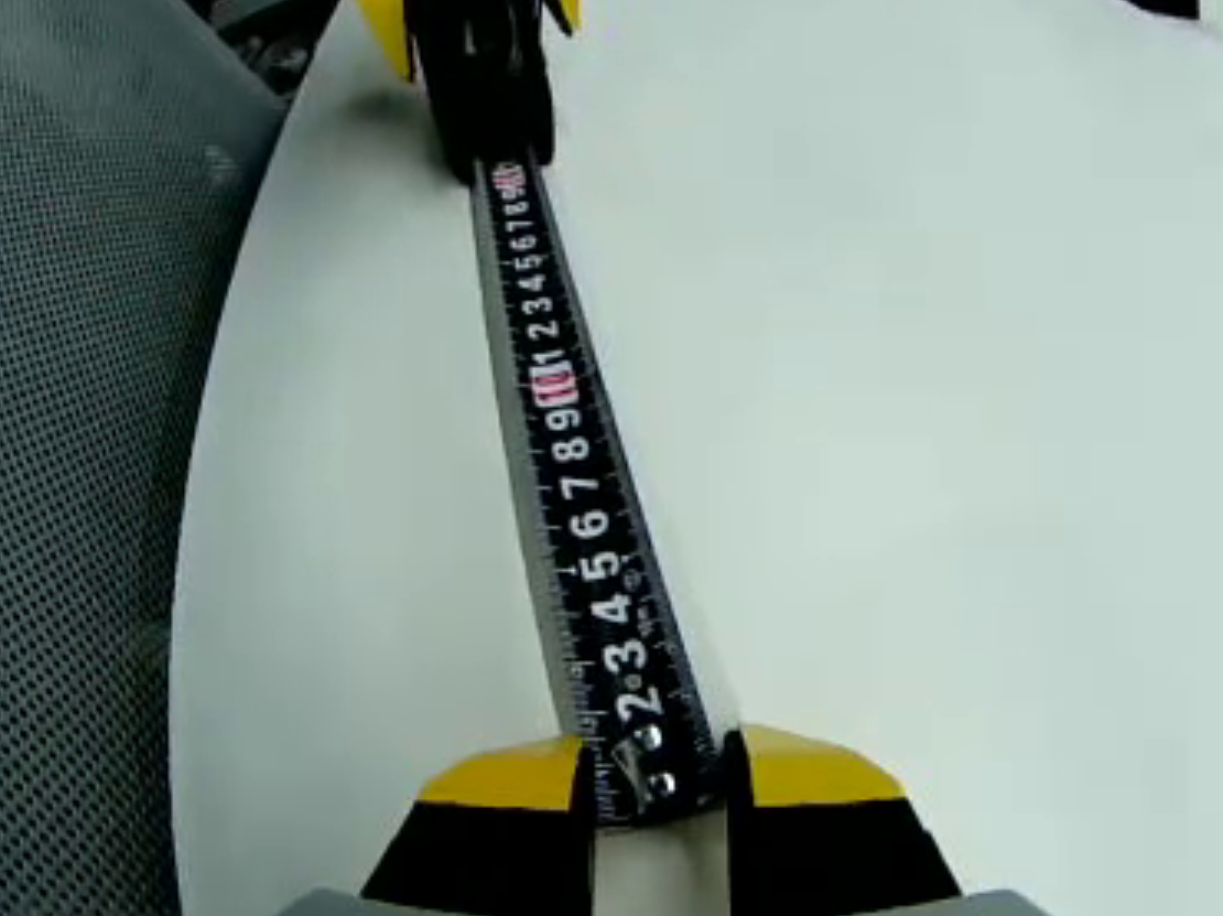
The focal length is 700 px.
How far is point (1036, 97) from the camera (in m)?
0.264
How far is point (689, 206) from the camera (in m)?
0.227
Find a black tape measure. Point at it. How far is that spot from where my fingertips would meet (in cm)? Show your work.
Where the fingertips would meet: at (661, 730), depth ≈ 12.5 cm
Black tape measure: at (609, 636), depth ≈ 13.5 cm
Forward = object depth - fingertip depth = 13.5 - 12.5 = 1.0 cm
Right of the fingertips ≈ -1.0 cm
Down from the fingertips ≈ -1.7 cm
Total distance = √(forward² + right² + down²) = √(1.0² + (-1.0)² + (-1.7)²) = 2.2 cm
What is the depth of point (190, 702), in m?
0.137
